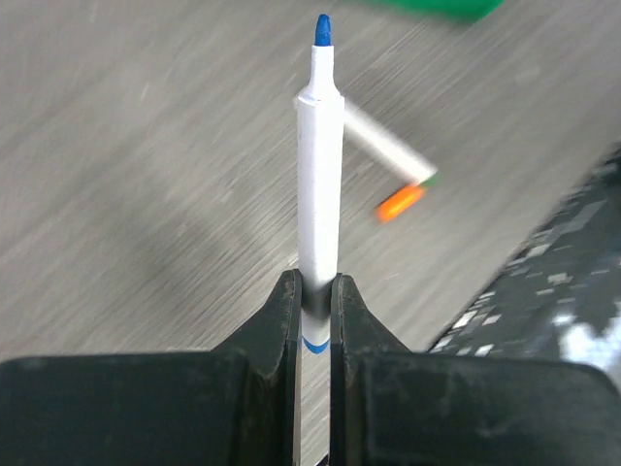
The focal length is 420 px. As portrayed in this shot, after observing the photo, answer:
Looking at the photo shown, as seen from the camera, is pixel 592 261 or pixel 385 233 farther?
pixel 592 261

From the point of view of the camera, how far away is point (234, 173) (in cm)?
26.5

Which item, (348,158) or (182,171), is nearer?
(182,171)

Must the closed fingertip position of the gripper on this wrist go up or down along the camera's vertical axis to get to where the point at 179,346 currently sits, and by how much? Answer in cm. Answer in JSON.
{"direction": "down", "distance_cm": 5.1}

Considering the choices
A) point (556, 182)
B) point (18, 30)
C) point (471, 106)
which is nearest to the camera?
point (18, 30)

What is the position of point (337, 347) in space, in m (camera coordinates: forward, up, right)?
(0.084, -0.023, 0.005)

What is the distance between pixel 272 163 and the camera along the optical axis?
272 mm

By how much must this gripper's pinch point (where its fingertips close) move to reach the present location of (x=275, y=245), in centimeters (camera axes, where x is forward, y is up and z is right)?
(12.2, 1.1, -2.3)

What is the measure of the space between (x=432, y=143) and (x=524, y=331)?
0.532 feet

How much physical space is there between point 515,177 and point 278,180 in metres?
0.186

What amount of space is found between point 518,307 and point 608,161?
14.9 centimetres

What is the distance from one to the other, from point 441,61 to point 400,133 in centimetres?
6.5

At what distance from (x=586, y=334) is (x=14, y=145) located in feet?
1.385

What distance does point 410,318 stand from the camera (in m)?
0.295

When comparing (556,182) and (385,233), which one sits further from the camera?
(556,182)

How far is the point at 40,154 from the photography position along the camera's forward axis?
0.237 metres

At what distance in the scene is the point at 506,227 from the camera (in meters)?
0.318

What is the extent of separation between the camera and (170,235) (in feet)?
0.836

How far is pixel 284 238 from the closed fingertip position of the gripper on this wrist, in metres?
0.126

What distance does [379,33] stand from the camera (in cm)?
29.3

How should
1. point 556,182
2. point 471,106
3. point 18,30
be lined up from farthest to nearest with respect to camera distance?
point 556,182 > point 471,106 > point 18,30

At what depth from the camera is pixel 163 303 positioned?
25.3 cm

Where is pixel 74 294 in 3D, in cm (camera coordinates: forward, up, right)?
(24.1, -3.5, -13.5)

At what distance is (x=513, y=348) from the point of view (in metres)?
0.316

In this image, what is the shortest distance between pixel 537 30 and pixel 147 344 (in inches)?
14.45

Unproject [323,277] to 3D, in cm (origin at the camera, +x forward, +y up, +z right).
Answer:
(13.0, -1.4, 0.4)

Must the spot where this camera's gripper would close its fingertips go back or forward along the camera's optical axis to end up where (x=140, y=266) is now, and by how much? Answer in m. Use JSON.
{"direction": "forward", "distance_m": 0.101}
